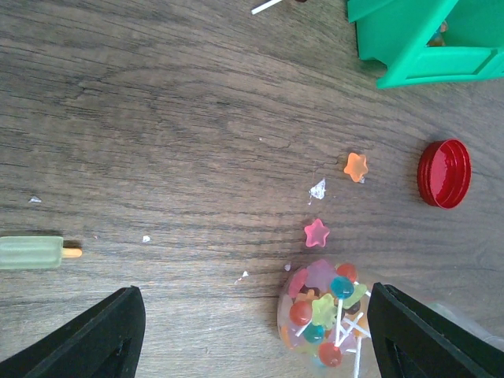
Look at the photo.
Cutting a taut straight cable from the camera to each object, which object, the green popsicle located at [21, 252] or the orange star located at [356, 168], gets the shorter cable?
The green popsicle
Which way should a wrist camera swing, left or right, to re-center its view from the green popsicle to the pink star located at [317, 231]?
Right
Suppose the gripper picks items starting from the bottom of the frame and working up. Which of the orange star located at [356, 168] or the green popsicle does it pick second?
The orange star
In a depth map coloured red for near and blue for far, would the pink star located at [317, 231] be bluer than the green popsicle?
Yes
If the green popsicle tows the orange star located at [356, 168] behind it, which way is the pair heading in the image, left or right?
Left
